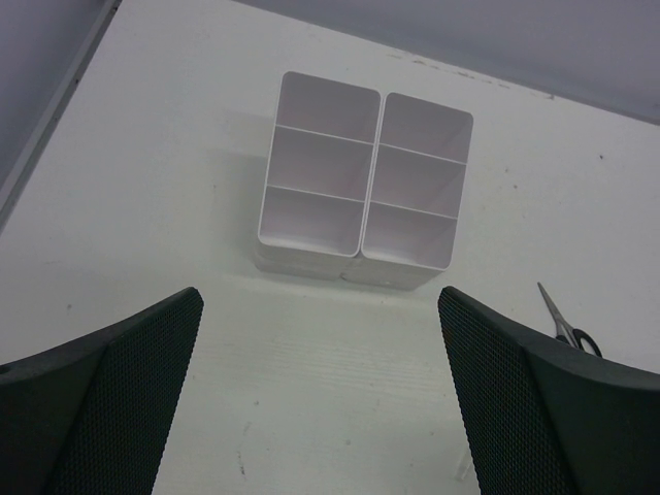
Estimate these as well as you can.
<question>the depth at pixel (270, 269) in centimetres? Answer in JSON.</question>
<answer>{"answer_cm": 41.5}</answer>
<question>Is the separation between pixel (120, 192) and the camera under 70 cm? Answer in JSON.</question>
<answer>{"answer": true}</answer>
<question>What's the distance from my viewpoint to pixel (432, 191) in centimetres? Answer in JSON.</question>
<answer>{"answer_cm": 43.8}</answer>
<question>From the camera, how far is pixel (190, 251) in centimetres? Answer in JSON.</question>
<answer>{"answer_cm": 41.1}</answer>
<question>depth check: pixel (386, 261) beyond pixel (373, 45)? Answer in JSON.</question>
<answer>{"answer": false}</answer>
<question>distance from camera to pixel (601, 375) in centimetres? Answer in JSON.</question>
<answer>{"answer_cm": 7.1}</answer>
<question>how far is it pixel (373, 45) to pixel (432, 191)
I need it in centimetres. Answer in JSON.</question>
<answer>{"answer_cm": 29.9}</answer>
